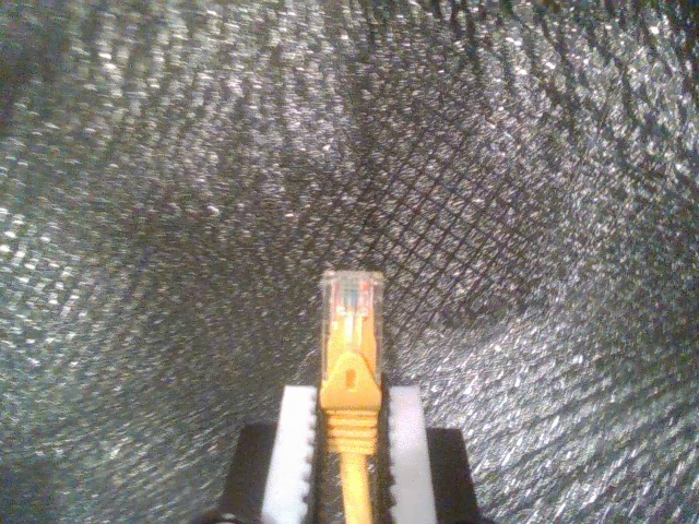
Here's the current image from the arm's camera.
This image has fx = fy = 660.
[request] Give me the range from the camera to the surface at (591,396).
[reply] 33.1 centimeters
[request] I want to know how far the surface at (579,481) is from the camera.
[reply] 33.6 centimeters
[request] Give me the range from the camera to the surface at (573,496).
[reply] 33.7 centimeters
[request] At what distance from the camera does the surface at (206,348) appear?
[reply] 35.2 centimeters
